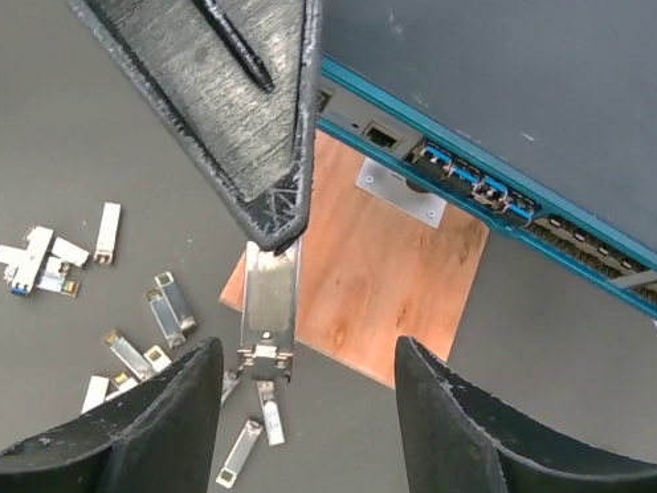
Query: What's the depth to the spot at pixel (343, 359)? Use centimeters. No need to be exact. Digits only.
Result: 47
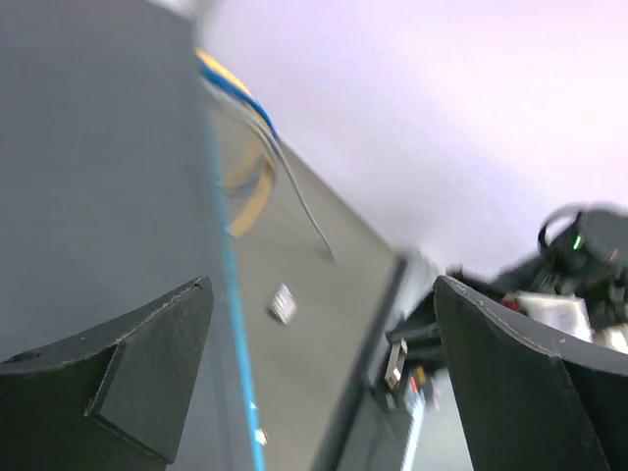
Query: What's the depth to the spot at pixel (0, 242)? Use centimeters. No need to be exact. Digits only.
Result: 19
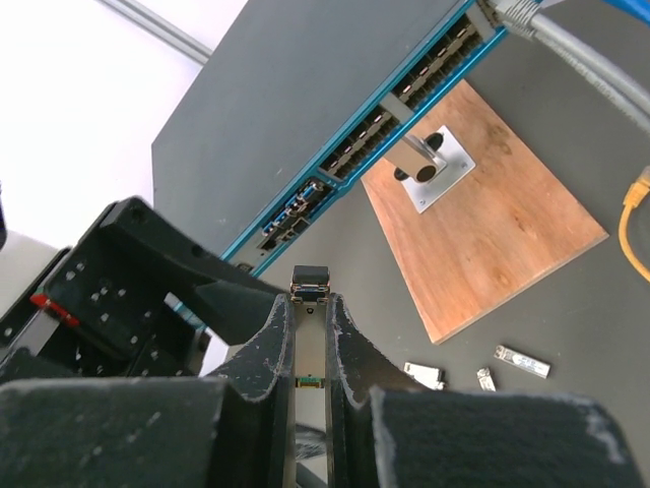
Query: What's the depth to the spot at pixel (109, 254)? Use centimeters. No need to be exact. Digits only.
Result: 18
